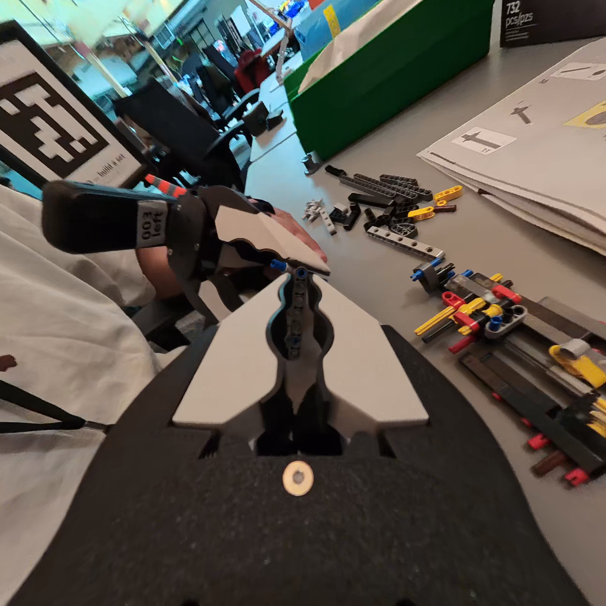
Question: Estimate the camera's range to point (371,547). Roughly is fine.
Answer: 4 cm, roughly.

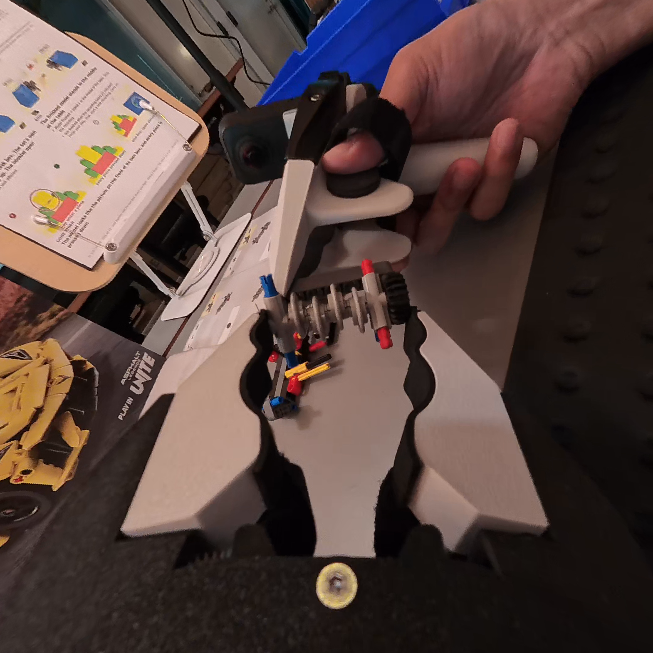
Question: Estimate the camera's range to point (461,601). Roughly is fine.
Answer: 4 cm, roughly.

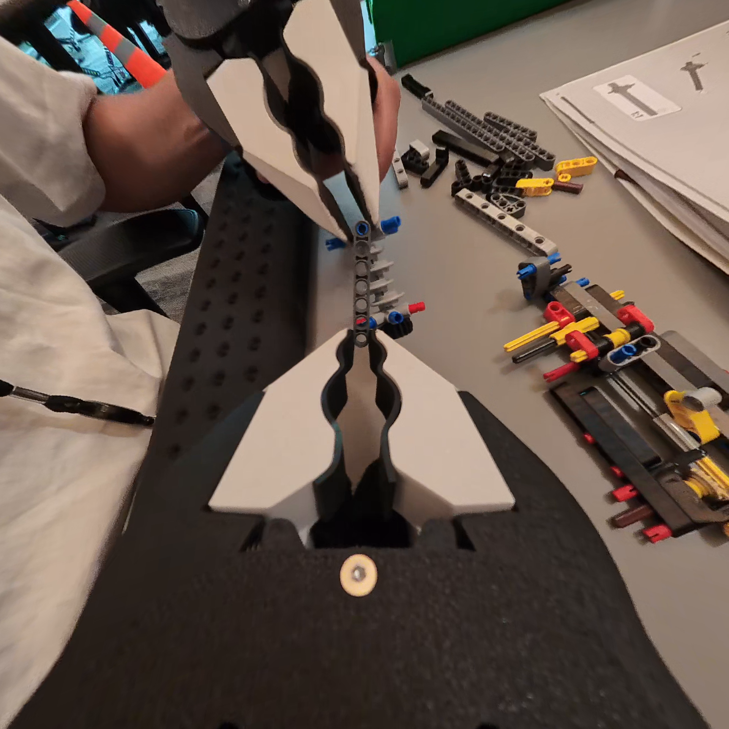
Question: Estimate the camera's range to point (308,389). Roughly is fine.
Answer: 10 cm, roughly.

